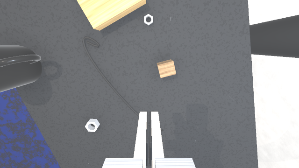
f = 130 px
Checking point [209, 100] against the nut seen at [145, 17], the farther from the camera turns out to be point [209, 100].
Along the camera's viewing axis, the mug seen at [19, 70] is 23.2 centimetres out.
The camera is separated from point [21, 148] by 112.4 centimetres.
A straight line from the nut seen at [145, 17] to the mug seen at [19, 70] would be 24.2 centimetres long.
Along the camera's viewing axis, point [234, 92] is 29.3 centimetres out.
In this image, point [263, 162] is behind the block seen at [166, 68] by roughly 54.3 centimetres.
